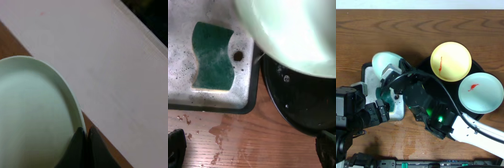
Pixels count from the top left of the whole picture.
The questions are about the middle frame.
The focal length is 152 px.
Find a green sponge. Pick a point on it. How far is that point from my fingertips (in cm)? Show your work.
Where the fingertips would meet: at (250, 137), depth: about 9.5 cm
Green sponge: at (212, 57), depth: about 27.7 cm
Forward = object depth - fingertip depth = 27.7 - 9.5 = 18.2 cm
Right of the fingertips: about -7.1 cm
Down from the fingertips: about -8.2 cm
Total distance = sqrt(forward^2 + right^2 + down^2) = sqrt(18.2^2 + (-7.1)^2 + (-8.2)^2) = 21.2 cm
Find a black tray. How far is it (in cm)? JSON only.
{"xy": [302, 105], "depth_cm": 36.3}
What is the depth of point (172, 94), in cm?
26.2
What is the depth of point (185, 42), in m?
0.271
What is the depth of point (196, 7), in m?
0.275
